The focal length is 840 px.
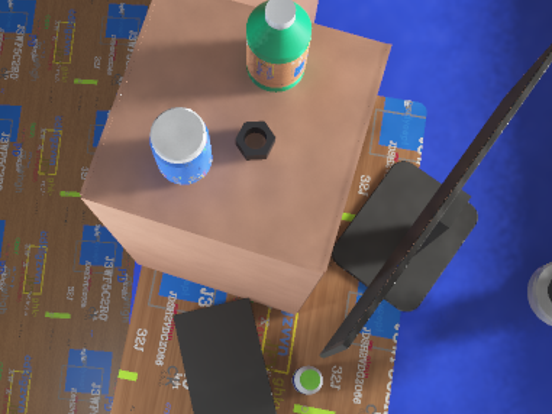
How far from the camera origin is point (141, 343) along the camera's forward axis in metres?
1.384

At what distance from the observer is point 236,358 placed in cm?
134.2

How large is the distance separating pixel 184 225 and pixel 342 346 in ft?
0.785

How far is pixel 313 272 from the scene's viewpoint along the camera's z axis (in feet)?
3.006

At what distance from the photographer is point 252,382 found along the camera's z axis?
1.335m

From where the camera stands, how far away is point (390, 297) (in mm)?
1406

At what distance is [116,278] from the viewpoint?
7.293ft

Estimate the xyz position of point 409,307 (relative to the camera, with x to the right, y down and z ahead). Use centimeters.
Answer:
(21.7, 16.5, 140.3)

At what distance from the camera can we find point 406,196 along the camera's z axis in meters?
1.443

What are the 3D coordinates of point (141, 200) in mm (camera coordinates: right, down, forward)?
(-149, -7, 915)

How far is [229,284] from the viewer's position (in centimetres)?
127.5

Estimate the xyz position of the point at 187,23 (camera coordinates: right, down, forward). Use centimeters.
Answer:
(-10.3, -21.3, 96.1)

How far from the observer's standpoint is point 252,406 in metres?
1.328
